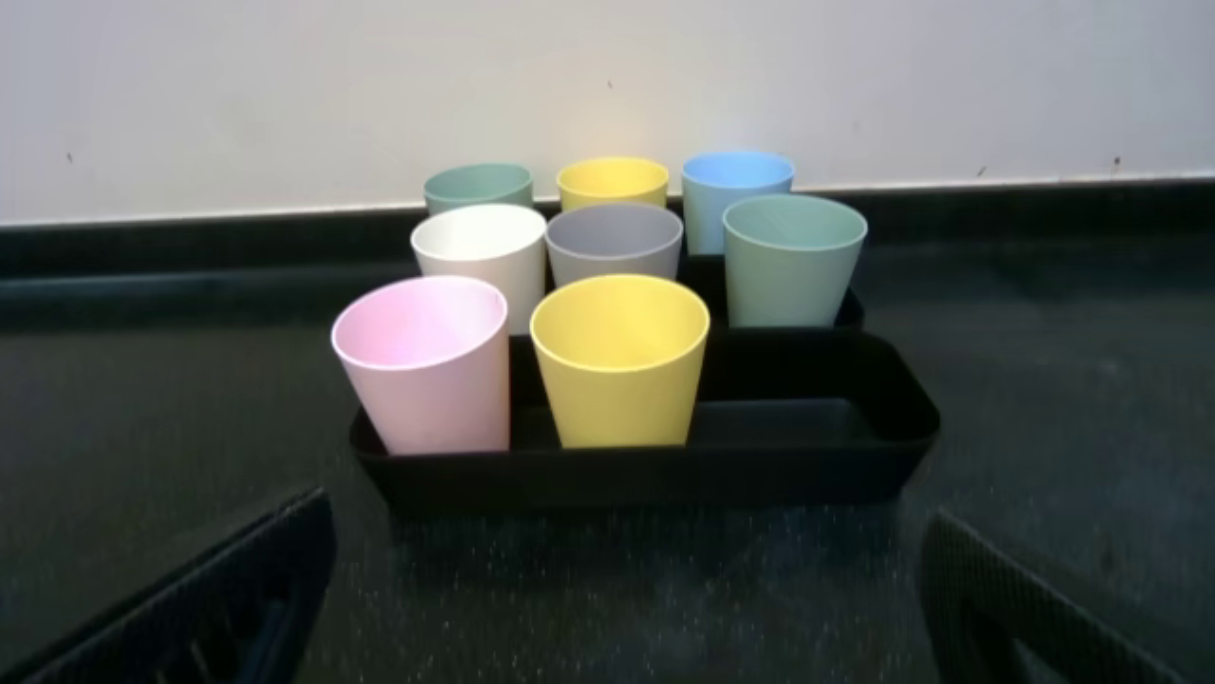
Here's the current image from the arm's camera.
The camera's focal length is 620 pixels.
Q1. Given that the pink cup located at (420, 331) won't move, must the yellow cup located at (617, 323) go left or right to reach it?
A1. Left

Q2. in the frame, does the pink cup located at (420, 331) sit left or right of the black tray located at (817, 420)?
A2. Left

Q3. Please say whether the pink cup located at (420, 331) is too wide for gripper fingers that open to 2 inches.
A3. Yep

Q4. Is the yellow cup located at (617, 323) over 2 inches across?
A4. Yep

